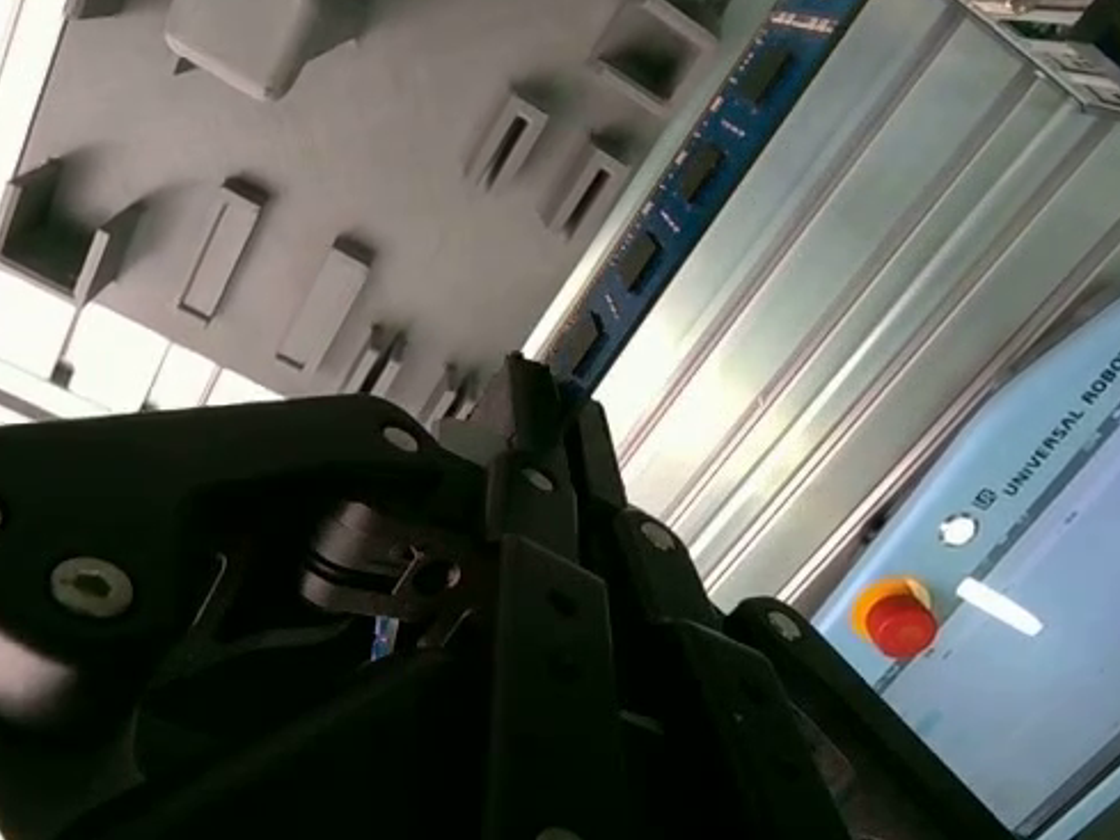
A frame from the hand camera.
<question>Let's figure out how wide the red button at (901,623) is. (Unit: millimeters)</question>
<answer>29 mm</answer>
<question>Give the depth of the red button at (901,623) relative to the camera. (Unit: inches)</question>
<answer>16.0 in</answer>
